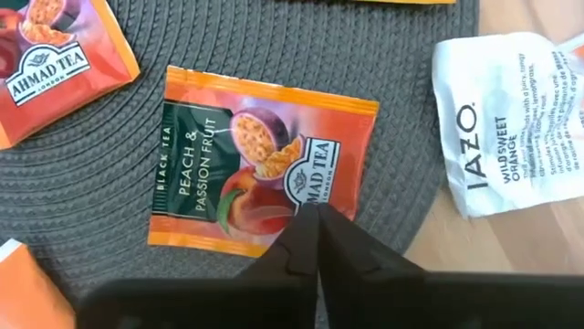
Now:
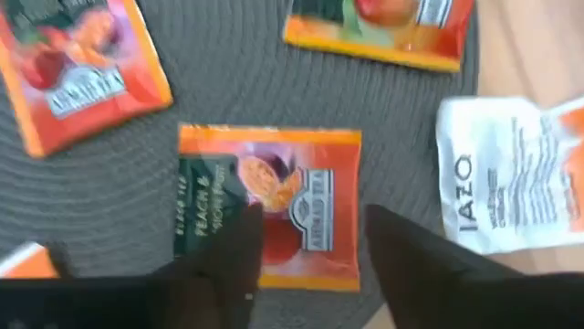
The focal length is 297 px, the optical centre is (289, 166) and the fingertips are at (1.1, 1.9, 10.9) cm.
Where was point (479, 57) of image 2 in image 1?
out of view
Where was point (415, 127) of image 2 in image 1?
[411, 73]
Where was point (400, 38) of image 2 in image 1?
out of view
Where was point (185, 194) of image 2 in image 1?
[169, 146]
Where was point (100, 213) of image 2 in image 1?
[79, 202]
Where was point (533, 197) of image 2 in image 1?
[549, 144]
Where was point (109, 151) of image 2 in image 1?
[79, 135]
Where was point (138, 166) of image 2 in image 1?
[113, 148]
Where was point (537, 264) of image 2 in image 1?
[558, 220]
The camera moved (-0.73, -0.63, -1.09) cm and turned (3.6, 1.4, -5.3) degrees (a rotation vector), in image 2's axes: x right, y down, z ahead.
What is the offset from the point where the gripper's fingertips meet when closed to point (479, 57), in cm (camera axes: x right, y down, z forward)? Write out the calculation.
Same point in image 1: out of view, so can't triangulate
Depth ≈ 13.0 cm
Right of the camera = (x - centre x) * depth / focal length = (479 - 289) * 13.0 / 297 = 8.3 cm
Down from the camera = (y - centre y) * depth / focal length = (57 - 166) * 13.0 / 297 = -4.8 cm
Offset = (right, down, depth) - fingertips = (8.3, -4.8, 13.0) - (1.1, 1.9, 10.9) = (7.2, -6.7, 2.1) cm
Between the fingers? no
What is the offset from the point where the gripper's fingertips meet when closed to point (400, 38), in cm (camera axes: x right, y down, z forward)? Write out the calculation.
Same point in image 1: out of view, so can't triangulate
Depth ≈ 12.1 cm
Right of the camera = (x - centre x) * depth / focal length = (400 - 289) * 12.1 / 297 = 4.5 cm
Down from the camera = (y - centre y) * depth / focal length = (38 - 166) * 12.1 / 297 = -5.2 cm
Offset = (right, down, depth) - fingertips = (4.5, -5.2, 12.1) - (1.1, 1.9, 10.9) = (3.4, -7.1, 1.2) cm
Between the fingers? no
